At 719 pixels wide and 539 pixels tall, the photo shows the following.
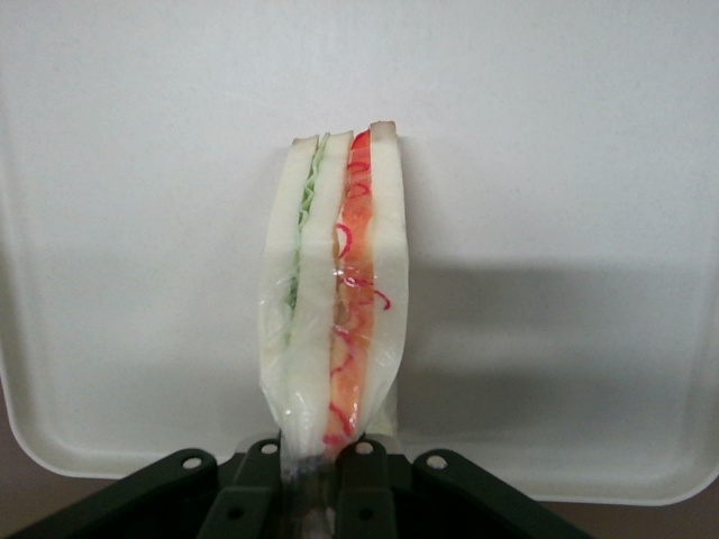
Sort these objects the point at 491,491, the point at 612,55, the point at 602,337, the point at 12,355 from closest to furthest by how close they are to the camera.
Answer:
the point at 491,491, the point at 612,55, the point at 602,337, the point at 12,355

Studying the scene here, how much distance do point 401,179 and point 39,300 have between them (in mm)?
209

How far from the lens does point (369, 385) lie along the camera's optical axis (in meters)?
0.129

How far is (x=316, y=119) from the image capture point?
206mm

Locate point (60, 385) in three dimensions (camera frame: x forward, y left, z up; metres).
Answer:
(0.247, 0.172, -0.063)

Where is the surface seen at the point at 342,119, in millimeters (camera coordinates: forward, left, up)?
(205, 10, 73)

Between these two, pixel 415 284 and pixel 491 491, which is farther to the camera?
pixel 415 284

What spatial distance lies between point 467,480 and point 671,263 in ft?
0.561

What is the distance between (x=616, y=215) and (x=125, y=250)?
0.806ft

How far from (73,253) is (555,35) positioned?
0.259m

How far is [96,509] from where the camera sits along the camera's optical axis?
94 millimetres

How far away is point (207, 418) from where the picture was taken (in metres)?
0.244

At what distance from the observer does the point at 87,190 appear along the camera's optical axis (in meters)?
0.221

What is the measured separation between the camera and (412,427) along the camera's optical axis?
0.776 ft

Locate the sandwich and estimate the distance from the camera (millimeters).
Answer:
(334, 292), 142 millimeters

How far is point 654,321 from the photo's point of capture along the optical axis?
215mm

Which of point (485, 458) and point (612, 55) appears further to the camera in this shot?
point (485, 458)

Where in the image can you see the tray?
(563, 167)

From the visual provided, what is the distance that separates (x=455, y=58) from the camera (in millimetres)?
196
